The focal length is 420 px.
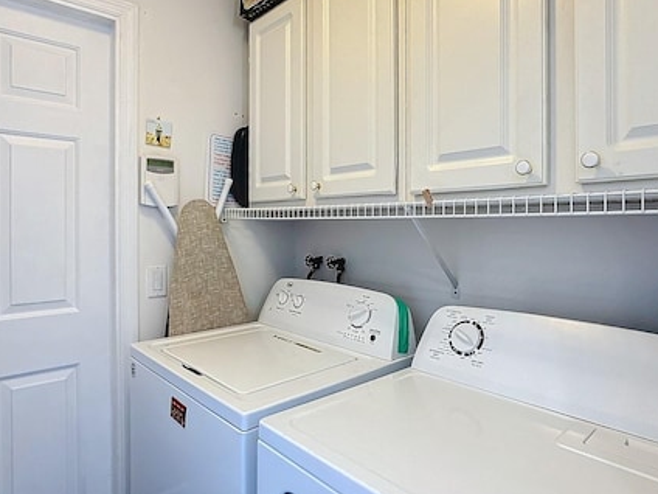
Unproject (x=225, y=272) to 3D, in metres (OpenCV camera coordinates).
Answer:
(-0.46, 0.11, 1.84)

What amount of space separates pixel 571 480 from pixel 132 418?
1.40 metres

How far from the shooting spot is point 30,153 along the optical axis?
1.44m

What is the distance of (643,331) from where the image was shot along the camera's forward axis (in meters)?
1.08

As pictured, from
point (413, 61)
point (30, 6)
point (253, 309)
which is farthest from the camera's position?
point (253, 309)

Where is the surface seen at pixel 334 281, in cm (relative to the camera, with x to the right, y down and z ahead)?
(2, 16, 194)

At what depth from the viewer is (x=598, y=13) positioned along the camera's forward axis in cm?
86

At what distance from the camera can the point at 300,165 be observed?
61.1 inches

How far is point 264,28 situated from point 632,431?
175 centimetres

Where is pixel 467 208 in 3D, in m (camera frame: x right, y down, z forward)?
(0.36, -0.10, 1.12)

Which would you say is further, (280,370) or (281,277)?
(281,277)

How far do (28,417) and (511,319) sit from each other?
5.48 feet

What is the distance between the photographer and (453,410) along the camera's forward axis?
3.49ft

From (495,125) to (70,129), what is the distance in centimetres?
148

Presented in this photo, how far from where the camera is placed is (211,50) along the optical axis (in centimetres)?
182

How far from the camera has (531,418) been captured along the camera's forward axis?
3.39 ft

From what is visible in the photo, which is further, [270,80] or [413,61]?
[270,80]

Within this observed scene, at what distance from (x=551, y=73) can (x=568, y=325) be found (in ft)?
2.02

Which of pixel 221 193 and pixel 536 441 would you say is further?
pixel 221 193

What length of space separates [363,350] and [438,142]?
72 centimetres

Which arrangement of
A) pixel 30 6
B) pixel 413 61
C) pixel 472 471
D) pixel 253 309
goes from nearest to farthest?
pixel 472 471 < pixel 413 61 < pixel 30 6 < pixel 253 309

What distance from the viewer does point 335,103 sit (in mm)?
1401

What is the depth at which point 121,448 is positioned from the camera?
1.65m
